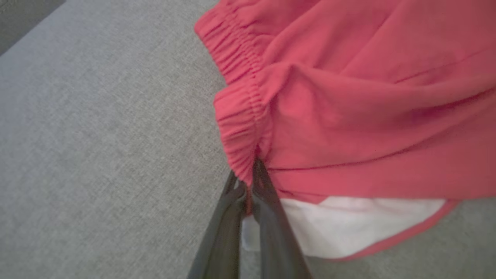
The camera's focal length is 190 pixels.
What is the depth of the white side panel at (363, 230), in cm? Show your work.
Real size ≈ 2.3 cm
Endpoints: (363, 198), (363, 248)
Size in the image = 248 − 198 = 50 px
Distance = focal length × real size / size in the image = 190 × 2.3 / 50 = 8.7 cm
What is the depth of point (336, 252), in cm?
8.7
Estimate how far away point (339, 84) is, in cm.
7.5
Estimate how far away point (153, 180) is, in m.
0.10
